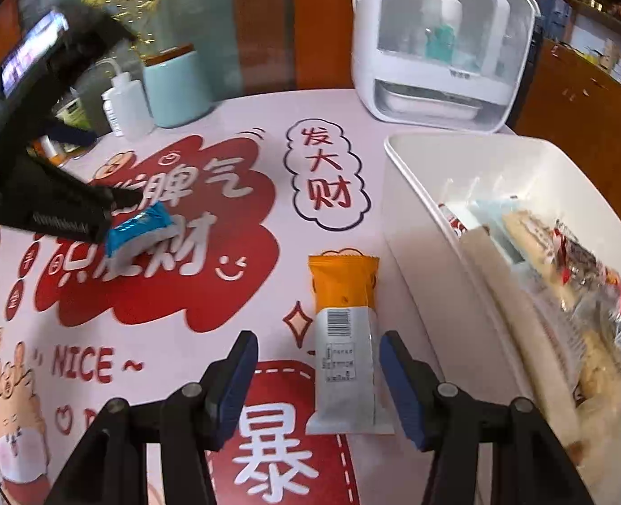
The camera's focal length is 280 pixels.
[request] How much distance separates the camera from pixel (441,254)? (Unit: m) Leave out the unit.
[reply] 0.138
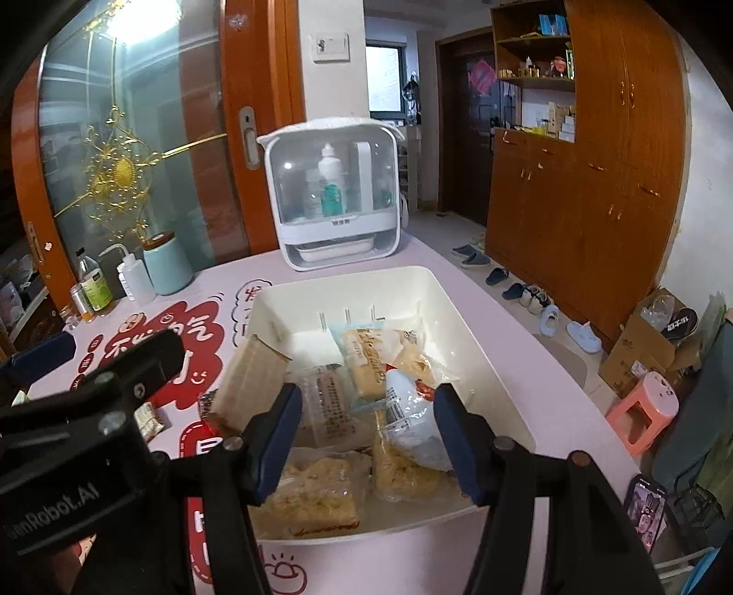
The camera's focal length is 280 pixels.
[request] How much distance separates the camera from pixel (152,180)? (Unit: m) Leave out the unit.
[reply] 0.486
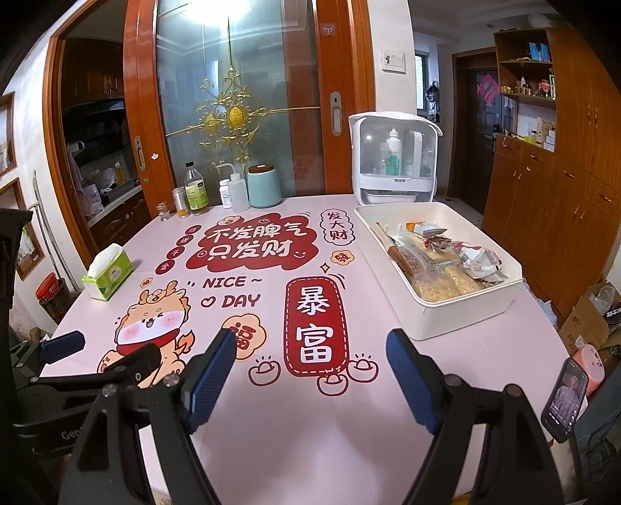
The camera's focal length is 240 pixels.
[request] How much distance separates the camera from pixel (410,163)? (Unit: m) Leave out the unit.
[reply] 0.609
